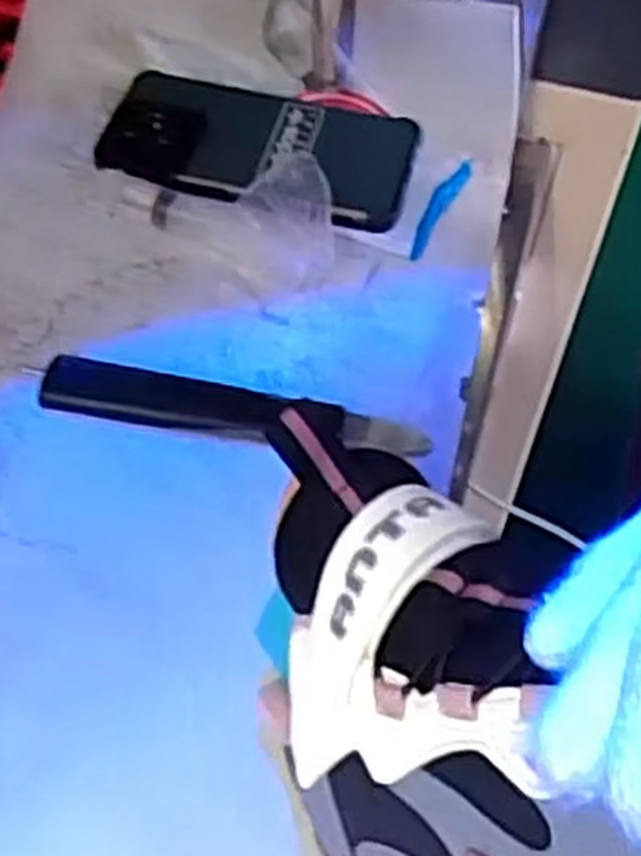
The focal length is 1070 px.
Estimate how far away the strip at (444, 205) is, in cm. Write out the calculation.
Edges: (470, 162), (409, 259)
True size across the line of sight ≈ 6.1 cm
Size in the image = sqrt((470 - 409)^2 + (259 - 162)^2) = 115 px
Depth = focal length * true size / size in the image = 1070 * 6.1 / 115 = 56.8 cm
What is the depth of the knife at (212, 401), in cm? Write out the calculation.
Edges: (40, 378), (430, 450)
True size across the line of sight ≈ 17.3 cm
Size in the image = sqrt((430 - 40)^2 + (450 - 378)^2) = 397 px
Depth = focal length * true size / size in the image = 1070 * 17.3 / 397 = 46.6 cm
